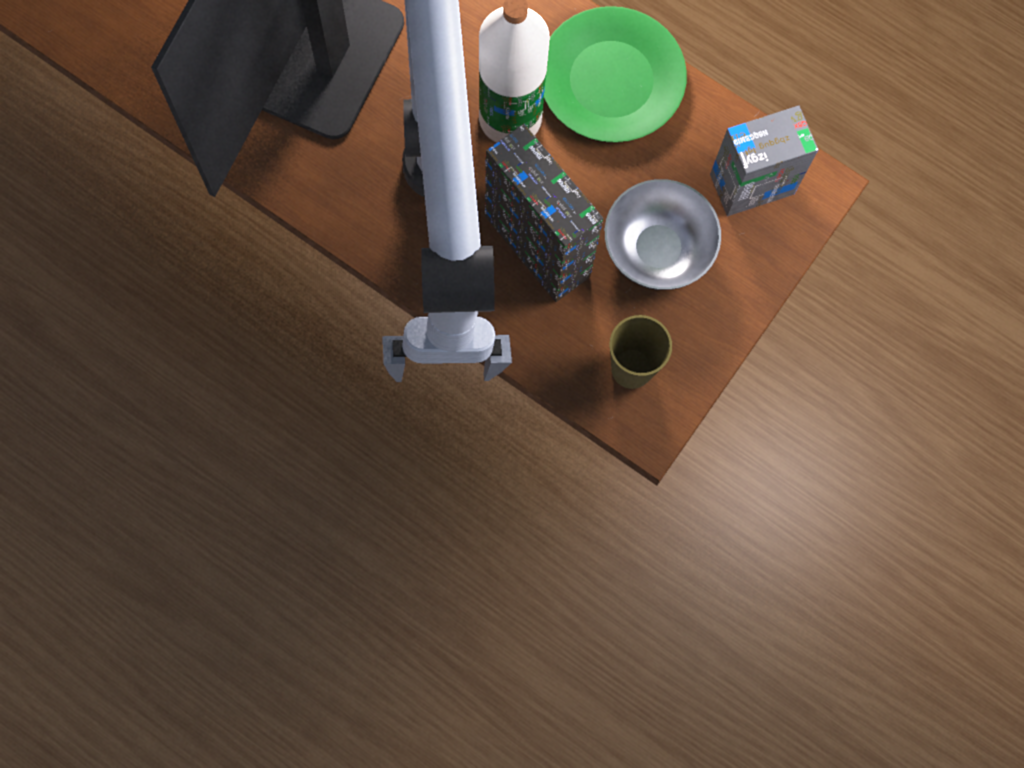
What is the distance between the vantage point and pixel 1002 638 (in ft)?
8.90

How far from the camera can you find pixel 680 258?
2.07 meters

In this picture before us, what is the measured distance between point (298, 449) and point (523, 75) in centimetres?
108.3

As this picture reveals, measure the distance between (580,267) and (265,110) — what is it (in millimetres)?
504

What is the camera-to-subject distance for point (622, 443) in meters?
2.00

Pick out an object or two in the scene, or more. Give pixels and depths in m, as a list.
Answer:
- plate [614,74]: 2.135 m

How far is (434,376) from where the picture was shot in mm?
2812

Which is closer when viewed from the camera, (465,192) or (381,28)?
(465,192)

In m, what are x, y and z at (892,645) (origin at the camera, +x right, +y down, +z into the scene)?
(0.678, 0.466, 2.705)

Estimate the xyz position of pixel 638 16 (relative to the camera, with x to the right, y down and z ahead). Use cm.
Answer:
(17.8, -51.8, 214.1)

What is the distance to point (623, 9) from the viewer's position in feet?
7.03

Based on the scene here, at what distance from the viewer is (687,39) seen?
3.00 metres

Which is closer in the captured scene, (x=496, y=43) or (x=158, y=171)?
(x=496, y=43)

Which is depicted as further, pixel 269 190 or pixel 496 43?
pixel 269 190

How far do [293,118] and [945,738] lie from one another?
1559 mm

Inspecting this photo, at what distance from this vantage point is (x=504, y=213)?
6.502 feet

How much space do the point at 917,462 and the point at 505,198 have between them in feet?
3.96

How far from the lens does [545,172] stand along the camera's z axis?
1.86 metres
